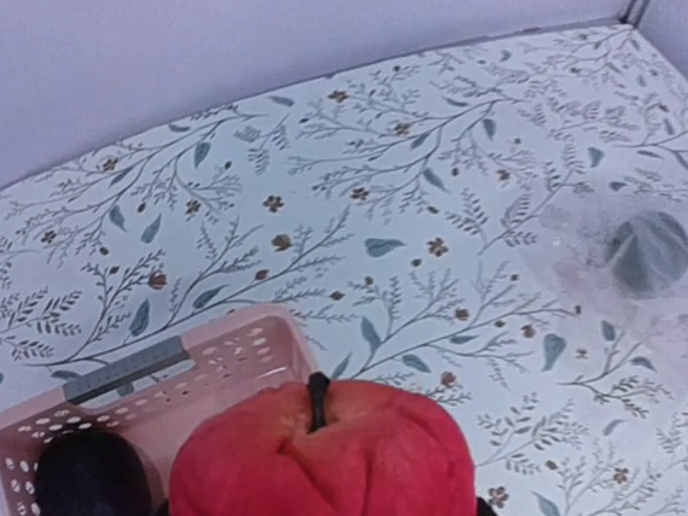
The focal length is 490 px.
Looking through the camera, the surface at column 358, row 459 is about 0.074 m away.
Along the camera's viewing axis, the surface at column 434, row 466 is 0.077 m out.
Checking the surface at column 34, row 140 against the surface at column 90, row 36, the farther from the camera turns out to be the surface at column 34, row 140.
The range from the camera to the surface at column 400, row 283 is 0.376 m.
